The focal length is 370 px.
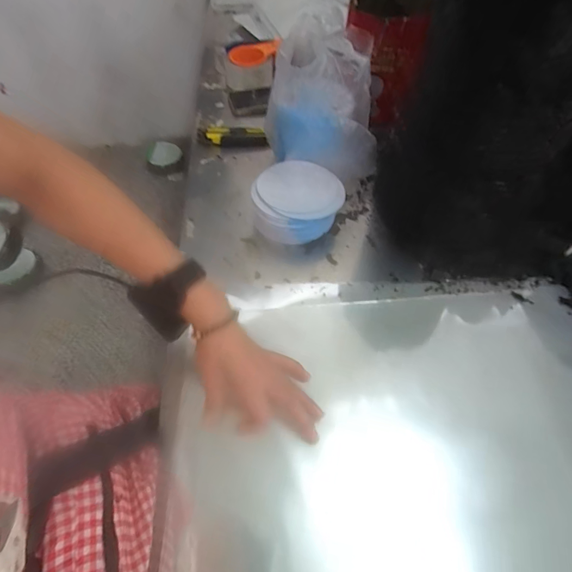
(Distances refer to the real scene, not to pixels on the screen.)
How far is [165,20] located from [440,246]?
1323mm

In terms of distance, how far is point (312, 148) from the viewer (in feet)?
1.796

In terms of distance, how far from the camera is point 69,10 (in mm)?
1295

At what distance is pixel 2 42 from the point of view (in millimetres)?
1300

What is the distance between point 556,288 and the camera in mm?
505

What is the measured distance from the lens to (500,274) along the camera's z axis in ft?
1.743

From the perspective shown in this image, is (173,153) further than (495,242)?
Yes

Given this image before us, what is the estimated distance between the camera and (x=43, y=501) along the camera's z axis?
0.265m

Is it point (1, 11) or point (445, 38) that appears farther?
point (1, 11)

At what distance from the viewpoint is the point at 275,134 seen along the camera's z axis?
605mm

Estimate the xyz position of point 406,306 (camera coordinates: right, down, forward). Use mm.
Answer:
(161, 27, 489)

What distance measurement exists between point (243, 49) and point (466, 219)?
621 millimetres

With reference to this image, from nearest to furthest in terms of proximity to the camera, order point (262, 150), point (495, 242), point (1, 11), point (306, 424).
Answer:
point (306, 424), point (495, 242), point (262, 150), point (1, 11)

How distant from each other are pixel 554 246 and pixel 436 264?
20.0 centimetres

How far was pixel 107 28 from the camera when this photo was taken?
1.349 meters

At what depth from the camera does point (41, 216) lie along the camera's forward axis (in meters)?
0.311

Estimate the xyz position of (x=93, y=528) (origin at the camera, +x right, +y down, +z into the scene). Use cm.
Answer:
(-14.2, 17.8, 27.0)

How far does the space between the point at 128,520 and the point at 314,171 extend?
19.34 inches

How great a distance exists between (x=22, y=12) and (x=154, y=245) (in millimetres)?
1525

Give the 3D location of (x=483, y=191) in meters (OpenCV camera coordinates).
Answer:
(0.240, -0.115, 0.447)

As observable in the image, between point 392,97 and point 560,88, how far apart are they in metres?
0.343

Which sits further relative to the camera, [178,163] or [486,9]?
[178,163]

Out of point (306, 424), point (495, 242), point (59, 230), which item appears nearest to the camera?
point (59, 230)
